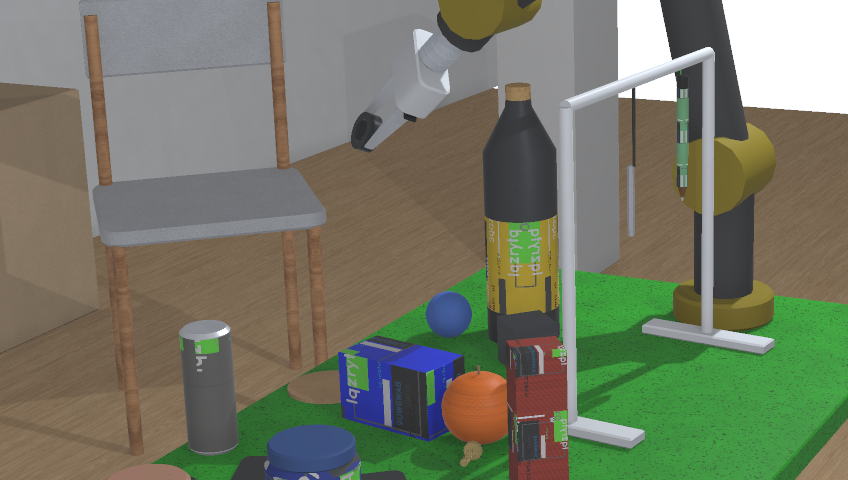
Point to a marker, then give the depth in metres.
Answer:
(682, 134), 1.993 metres

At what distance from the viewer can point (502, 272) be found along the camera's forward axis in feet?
6.958

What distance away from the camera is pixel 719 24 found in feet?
6.915

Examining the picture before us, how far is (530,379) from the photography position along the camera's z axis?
1.584 m

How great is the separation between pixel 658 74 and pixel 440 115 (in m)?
4.548

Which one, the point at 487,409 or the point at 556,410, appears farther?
the point at 487,409

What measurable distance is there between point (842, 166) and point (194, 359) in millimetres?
4015

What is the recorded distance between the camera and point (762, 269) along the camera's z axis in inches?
178.55

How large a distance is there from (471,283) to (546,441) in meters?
0.796

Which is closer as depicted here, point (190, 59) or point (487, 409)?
point (487, 409)

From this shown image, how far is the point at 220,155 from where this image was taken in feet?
18.106

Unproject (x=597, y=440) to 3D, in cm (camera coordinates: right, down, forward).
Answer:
(18.0, 20.8, 184.7)

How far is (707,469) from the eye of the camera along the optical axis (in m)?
1.772

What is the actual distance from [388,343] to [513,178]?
27.4 centimetres

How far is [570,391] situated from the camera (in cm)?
186.2

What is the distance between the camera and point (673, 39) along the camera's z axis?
2.121 meters

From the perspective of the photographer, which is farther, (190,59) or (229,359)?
(190,59)

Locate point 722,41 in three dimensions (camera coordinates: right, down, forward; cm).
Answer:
(35.4, -23.5, 211.0)
